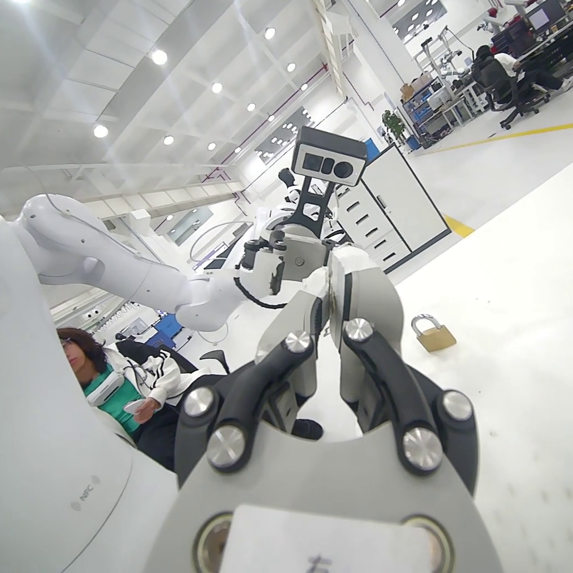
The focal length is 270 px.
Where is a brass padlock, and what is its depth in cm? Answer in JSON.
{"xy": [434, 339], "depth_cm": 37.5}
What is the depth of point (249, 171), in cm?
580.9
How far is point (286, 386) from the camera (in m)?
0.079
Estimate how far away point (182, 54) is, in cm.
328.3
